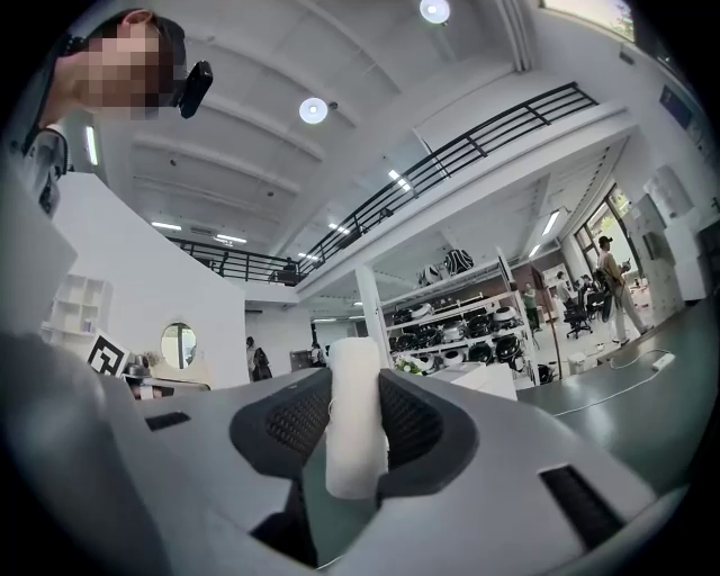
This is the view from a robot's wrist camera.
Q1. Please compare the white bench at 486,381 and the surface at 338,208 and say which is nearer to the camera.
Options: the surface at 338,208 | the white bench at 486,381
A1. the white bench at 486,381

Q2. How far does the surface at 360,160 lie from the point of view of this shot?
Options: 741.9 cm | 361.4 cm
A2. 361.4 cm

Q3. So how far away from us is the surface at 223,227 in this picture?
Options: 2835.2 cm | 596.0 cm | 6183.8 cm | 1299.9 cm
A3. 596.0 cm

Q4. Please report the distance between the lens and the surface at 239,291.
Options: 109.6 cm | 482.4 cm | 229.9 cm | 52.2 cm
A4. 229.9 cm

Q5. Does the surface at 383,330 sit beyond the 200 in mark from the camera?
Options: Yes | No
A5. No

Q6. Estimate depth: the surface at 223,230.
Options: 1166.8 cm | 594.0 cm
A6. 594.0 cm

